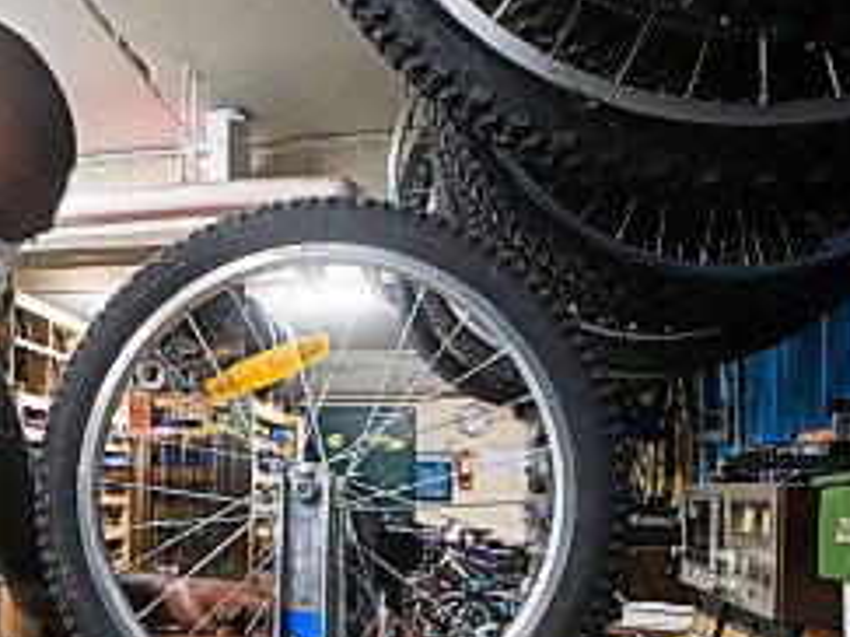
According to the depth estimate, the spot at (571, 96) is 96.8 centimetres from the camera.
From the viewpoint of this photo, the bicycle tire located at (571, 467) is 89.2 centimetres away.
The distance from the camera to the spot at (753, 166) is 96.1 centimetres.
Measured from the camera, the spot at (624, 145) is 97.5 centimetres away.
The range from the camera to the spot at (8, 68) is 92.2 centimetres.
